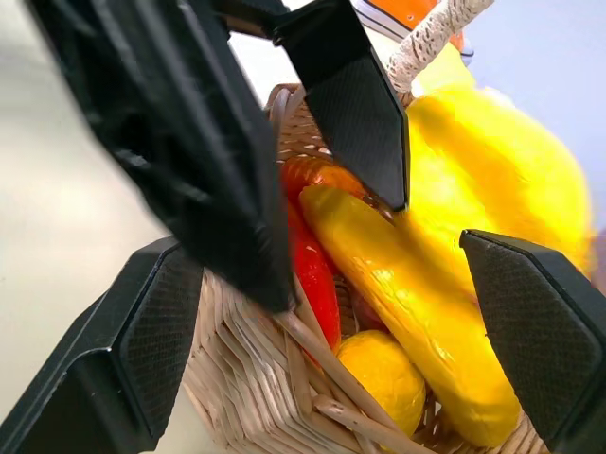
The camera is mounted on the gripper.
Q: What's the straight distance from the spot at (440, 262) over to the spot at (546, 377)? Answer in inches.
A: 2.8 in
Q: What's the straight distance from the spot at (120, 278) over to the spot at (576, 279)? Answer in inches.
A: 3.2 in
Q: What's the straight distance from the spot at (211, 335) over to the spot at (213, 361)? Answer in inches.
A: 0.4 in
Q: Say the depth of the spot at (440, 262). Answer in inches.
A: 5.3 in
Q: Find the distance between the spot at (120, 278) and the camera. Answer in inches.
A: 2.7 in
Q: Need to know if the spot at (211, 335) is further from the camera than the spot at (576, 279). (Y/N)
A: Y
